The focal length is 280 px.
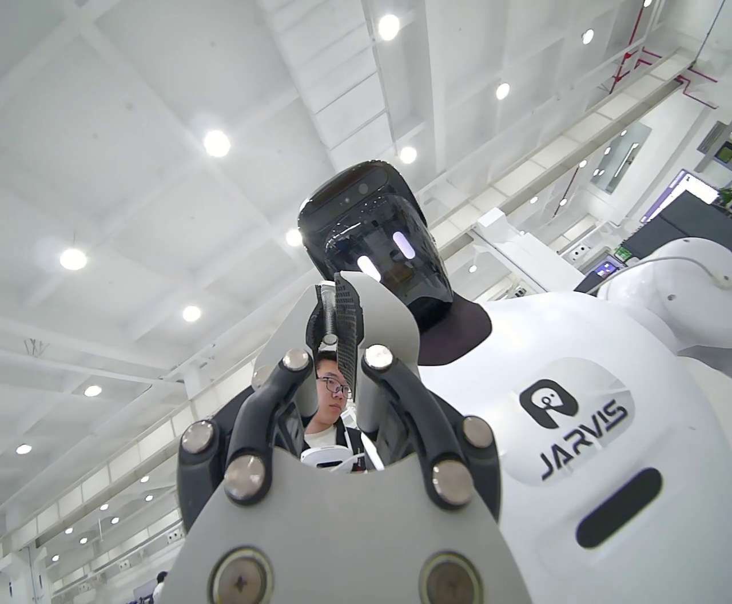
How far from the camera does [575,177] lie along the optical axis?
512.8 centimetres

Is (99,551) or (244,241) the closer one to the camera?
(244,241)

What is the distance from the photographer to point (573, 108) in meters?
4.372

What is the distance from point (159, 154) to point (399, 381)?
11.352 feet

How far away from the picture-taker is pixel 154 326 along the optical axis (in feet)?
12.548

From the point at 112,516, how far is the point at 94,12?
7922mm

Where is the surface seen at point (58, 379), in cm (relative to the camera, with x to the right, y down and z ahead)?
(-425.0, 125.9, 377.3)

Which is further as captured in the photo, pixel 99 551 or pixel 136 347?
pixel 99 551

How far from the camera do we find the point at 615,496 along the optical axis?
151mm

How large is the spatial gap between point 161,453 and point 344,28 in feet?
21.476

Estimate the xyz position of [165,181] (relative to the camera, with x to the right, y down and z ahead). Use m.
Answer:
(-1.922, -1.145, 2.784)

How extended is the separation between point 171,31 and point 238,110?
0.751 metres

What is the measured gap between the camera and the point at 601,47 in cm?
374.9

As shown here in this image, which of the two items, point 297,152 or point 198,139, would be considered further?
point 297,152

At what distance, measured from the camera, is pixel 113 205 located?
2.739 metres

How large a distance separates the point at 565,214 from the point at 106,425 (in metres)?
9.772

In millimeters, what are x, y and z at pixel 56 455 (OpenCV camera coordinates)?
(-5358, 2956, 4607)

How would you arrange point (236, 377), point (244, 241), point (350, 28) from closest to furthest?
point (350, 28), point (244, 241), point (236, 377)

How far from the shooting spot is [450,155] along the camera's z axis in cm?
402.7

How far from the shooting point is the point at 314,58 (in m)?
2.548

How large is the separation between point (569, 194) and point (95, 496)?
1087.1cm

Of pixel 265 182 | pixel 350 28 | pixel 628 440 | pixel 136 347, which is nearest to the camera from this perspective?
pixel 628 440

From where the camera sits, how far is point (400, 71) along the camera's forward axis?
3.041 metres
